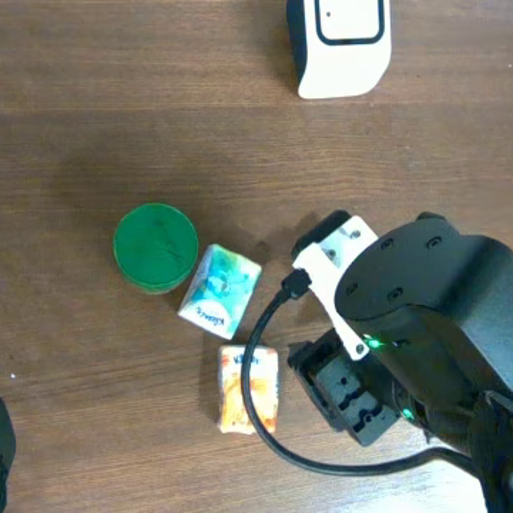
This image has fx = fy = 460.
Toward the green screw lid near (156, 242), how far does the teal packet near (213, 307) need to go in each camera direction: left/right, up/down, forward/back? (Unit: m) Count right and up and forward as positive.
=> (-0.041, 0.055, -0.051)
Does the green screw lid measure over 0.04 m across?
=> Yes
